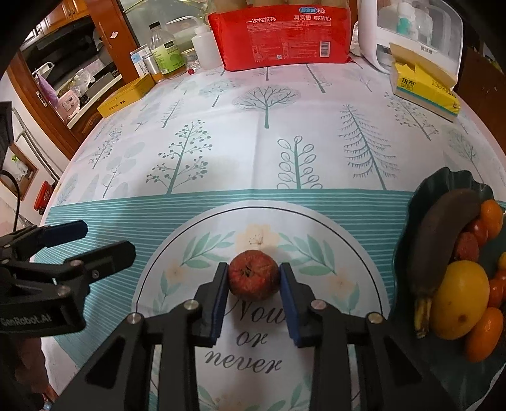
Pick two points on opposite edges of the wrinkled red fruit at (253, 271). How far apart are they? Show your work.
Real size ≈ 3.1 cm
Opposite edges: (253, 249), (253, 301)
Size in pixels = 301 − 249 = 52 px
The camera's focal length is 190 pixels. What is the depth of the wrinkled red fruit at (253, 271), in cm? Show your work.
Distance from the camera = focal length × real size ÷ size in pixels = 190 × 3.1 ÷ 52 = 11.3 cm
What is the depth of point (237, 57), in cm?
28.8
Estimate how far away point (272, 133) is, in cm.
19.8
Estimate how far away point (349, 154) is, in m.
0.167
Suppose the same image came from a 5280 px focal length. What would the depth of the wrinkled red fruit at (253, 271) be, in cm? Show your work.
Distance from the camera = focal length × real size ÷ size in pixels = 5280 × 3.1 ÷ 52 = 314.8 cm
